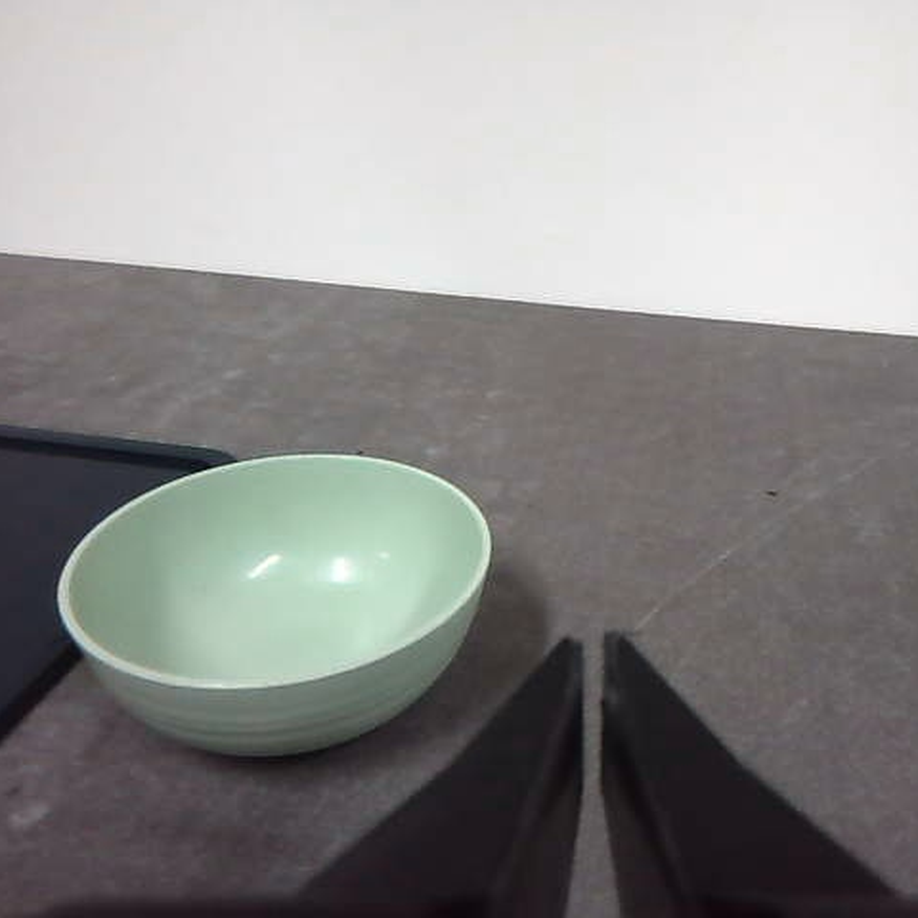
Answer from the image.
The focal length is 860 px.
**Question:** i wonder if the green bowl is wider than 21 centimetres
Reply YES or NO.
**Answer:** NO

